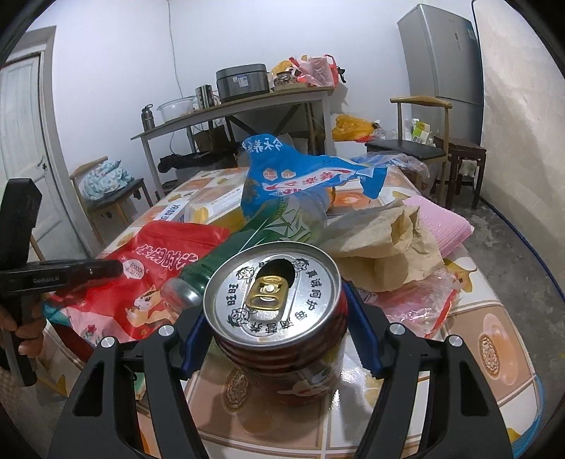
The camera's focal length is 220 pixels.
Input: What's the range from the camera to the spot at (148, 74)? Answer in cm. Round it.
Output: 141 cm
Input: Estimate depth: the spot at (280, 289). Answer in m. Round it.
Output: 0.08 m
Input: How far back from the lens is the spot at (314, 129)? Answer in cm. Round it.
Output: 164 cm
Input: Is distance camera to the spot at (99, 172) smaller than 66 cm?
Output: no
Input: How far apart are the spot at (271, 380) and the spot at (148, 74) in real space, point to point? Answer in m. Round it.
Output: 2.48 m
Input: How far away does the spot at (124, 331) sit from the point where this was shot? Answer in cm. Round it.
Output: 15 cm
